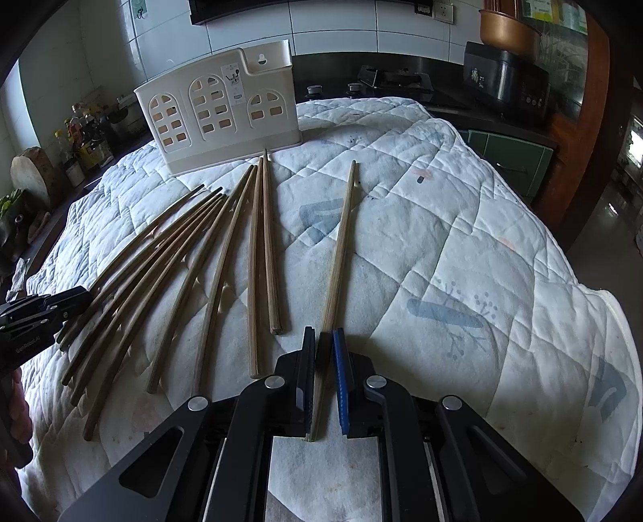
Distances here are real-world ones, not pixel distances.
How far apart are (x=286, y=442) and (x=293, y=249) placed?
12.3cm

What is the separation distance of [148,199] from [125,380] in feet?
0.762

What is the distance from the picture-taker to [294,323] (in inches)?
5.44

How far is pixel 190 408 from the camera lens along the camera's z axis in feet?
0.209

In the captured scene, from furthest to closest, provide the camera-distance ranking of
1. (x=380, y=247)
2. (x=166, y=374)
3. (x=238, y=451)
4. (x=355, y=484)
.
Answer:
(x=380, y=247) > (x=166, y=374) > (x=355, y=484) > (x=238, y=451)

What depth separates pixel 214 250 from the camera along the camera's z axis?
18.0 centimetres

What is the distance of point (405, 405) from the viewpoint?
0.222 ft

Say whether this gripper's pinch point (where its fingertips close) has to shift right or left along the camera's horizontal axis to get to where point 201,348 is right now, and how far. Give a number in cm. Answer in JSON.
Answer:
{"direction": "left", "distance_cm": 7.0}

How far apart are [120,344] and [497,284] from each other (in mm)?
265

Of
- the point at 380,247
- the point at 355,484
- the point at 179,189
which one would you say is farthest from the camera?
the point at 179,189

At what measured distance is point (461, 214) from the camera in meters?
0.182

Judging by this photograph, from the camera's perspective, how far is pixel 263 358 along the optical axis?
126mm

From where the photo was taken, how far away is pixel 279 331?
135 millimetres

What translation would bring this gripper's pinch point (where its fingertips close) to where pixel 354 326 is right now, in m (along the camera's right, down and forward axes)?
(0.018, -0.007, 0.005)

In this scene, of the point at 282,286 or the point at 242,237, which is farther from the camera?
the point at 242,237

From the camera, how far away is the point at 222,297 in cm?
15.3

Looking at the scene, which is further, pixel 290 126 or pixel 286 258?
pixel 290 126

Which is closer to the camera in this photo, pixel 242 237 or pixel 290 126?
pixel 242 237

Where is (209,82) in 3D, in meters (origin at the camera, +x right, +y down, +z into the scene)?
(-0.122, -0.209, 0.190)

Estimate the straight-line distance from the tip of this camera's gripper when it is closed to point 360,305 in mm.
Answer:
31

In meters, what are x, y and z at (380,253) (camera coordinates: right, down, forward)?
(0.041, -0.014, 0.164)

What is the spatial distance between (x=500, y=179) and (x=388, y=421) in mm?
290

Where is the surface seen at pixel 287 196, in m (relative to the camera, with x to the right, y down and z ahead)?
(-0.030, -0.068, 0.212)

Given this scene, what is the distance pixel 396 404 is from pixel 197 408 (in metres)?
0.064

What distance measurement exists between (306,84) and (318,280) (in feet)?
2.764

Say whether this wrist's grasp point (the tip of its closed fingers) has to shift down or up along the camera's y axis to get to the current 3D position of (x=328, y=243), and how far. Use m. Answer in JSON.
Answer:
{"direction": "up", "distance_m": 0.057}

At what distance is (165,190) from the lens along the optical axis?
0.844 ft
